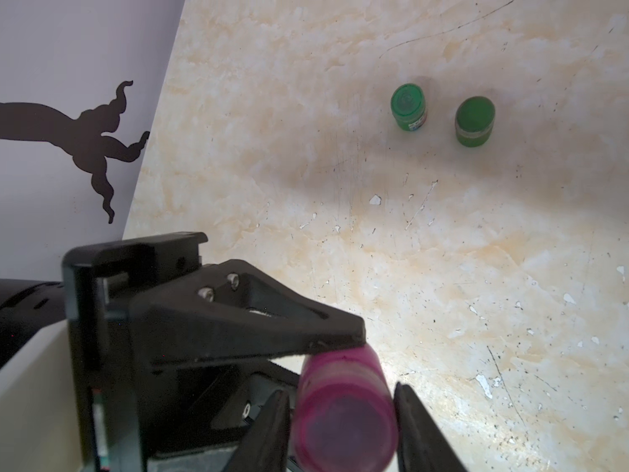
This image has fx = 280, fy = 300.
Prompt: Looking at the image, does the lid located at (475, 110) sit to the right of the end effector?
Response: yes

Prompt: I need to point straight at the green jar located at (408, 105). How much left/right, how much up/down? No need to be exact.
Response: I'd say 3 inches right and 3 inches up.

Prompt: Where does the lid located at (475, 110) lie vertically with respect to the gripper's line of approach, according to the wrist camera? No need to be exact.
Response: You need 3 inches up.

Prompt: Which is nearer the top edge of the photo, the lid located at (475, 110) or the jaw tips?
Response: The lid located at (475, 110) is nearer the top of the photo than the jaw tips.

